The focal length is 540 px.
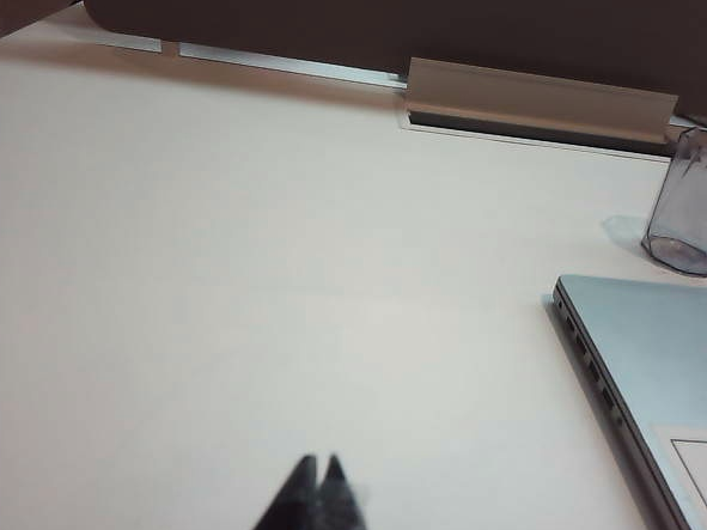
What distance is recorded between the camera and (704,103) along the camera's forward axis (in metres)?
0.783

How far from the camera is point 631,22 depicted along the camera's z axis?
27.99 inches

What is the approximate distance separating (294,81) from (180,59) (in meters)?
0.163

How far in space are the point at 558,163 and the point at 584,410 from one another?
39.0 centimetres

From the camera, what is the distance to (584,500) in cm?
25.9

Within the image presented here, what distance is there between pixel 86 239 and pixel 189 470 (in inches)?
8.14

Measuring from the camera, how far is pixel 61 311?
1.061ft

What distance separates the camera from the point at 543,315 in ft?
1.235

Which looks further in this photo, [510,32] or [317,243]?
[510,32]

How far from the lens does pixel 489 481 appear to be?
263mm

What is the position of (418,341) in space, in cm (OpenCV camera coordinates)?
(4.0, 4.8, 33.8)

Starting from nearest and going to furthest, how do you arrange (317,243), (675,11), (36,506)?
(36,506) → (317,243) → (675,11)

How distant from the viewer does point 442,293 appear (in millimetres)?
383

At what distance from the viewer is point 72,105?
57.3 centimetres

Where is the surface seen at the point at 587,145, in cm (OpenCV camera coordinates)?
(30.2, -15.4, 68.9)

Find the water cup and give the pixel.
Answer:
(696, 203)

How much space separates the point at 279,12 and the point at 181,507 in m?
0.654

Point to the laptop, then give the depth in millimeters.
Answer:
(669, 365), 315 millimeters

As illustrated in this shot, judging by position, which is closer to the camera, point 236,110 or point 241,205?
point 241,205
